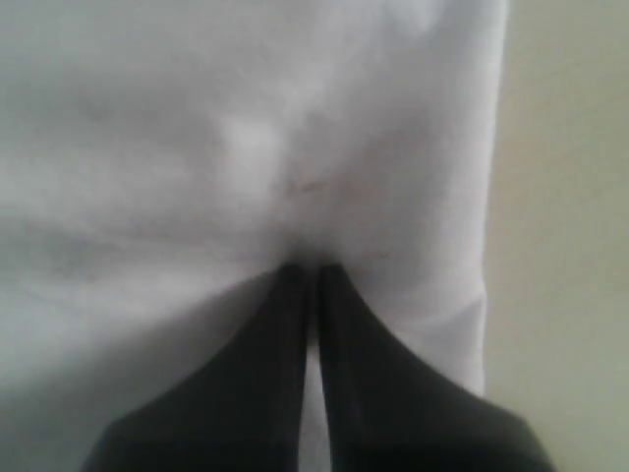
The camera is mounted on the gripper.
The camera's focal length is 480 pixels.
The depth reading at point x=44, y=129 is 11 cm.
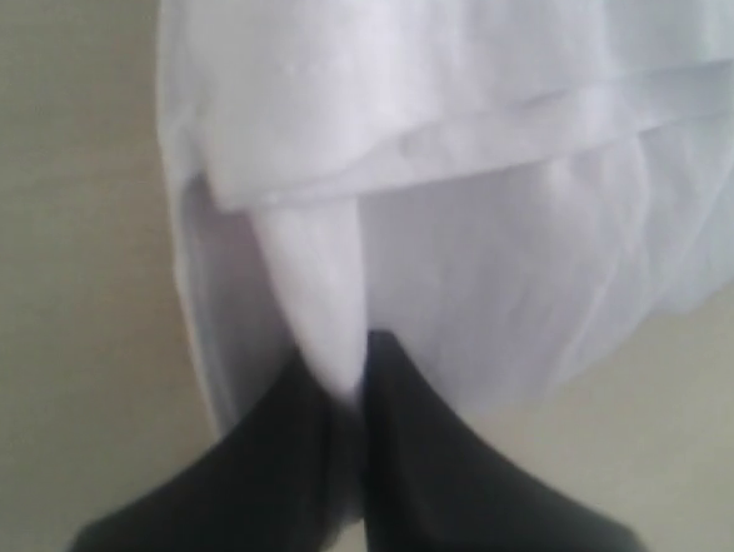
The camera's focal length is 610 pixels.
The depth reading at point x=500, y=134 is 15 cm.
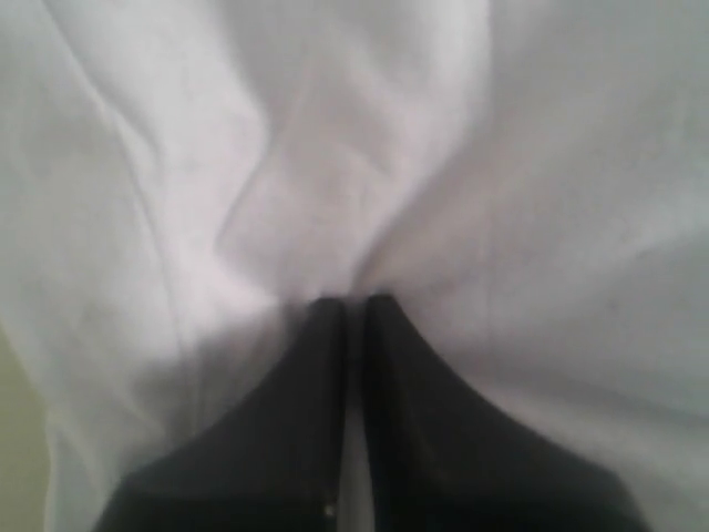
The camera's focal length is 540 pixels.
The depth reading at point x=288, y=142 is 12 cm.
